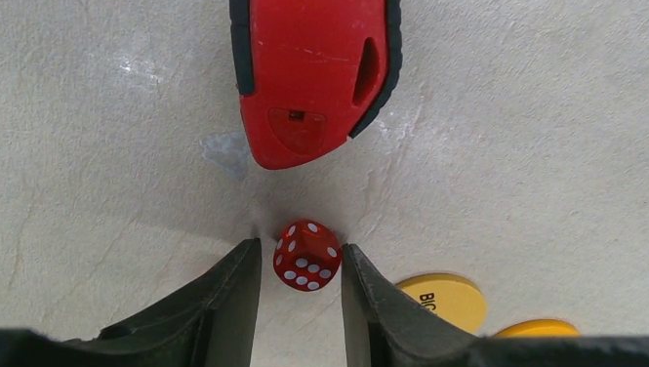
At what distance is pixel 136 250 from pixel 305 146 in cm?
8.6

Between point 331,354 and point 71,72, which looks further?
point 331,354

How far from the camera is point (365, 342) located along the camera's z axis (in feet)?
0.267

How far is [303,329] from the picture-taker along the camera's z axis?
0.606 ft

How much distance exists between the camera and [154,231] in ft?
0.486

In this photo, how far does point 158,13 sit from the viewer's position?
107 millimetres

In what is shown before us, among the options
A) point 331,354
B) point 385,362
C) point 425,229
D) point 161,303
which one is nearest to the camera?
point 385,362

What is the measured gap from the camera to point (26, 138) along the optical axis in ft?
0.409

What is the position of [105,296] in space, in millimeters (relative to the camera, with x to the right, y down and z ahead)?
(-87, 45, 166)

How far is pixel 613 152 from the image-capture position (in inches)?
5.48

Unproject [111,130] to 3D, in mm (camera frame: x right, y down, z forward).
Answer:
(-64, -16, 125)

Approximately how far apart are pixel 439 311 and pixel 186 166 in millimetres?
117

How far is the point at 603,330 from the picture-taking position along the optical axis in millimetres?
197

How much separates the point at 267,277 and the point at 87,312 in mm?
77

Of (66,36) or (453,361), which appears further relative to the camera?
(66,36)

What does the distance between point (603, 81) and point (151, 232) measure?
0.154 meters

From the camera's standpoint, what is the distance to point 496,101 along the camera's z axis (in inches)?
4.96

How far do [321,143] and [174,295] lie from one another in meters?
0.050

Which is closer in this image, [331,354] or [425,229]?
[425,229]

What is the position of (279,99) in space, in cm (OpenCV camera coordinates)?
(-1.1, -2.0, 9.9)

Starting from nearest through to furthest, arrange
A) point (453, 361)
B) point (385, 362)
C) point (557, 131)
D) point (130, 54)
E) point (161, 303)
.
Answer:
1. point (453, 361)
2. point (385, 362)
3. point (161, 303)
4. point (130, 54)
5. point (557, 131)

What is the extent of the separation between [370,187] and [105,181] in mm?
86

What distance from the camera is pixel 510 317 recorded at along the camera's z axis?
0.187 meters
